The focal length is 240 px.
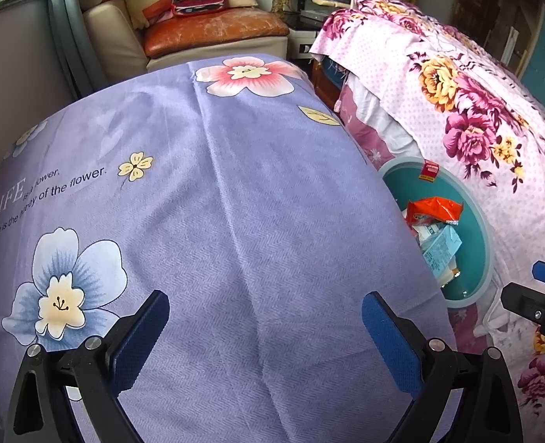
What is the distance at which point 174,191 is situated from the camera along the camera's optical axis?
19.9 cm

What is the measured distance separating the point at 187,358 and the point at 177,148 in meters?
0.20

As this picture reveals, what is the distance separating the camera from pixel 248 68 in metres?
0.32

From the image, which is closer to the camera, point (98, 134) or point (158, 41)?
point (98, 134)

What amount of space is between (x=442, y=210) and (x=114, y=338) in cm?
37.2

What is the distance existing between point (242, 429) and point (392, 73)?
0.62 m

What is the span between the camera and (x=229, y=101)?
0.26 m

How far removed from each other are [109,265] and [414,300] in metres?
0.25

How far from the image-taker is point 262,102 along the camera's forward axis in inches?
10.38

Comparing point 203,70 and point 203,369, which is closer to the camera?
point 203,369

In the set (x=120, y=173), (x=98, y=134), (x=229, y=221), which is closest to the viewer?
(x=229, y=221)

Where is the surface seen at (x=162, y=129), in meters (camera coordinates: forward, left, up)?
(0.242, 0.127, 0.108)

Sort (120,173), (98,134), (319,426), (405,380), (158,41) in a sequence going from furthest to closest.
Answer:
(158,41), (98,134), (120,173), (319,426), (405,380)

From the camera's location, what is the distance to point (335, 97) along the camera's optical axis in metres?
0.75

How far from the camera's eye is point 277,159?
22.2 centimetres

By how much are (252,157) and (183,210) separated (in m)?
0.08

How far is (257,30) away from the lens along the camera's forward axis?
30.88 inches

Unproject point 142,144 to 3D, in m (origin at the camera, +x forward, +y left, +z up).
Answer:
(0.230, 0.145, 0.088)

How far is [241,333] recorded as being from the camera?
0.14 meters

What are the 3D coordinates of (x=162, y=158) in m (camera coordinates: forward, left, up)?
(0.219, 0.111, 0.065)

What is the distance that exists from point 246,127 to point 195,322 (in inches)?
7.73

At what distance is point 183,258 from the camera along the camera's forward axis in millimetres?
169

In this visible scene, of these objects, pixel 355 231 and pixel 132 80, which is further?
pixel 132 80
